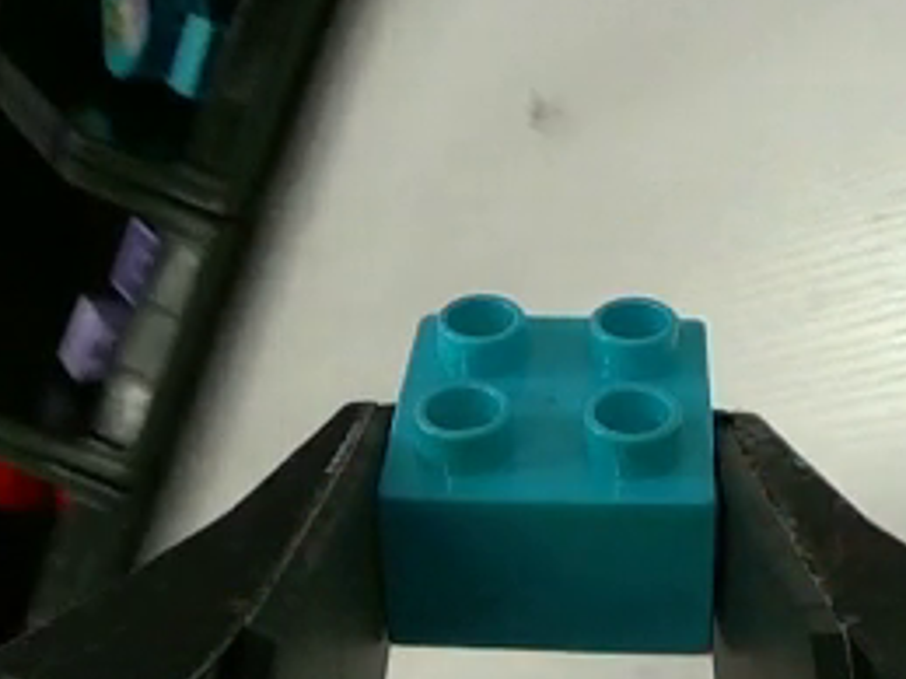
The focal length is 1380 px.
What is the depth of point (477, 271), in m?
0.465
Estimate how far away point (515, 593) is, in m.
0.129
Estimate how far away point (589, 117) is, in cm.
43.5
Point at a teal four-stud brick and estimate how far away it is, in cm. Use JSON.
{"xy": [547, 474], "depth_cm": 12.8}
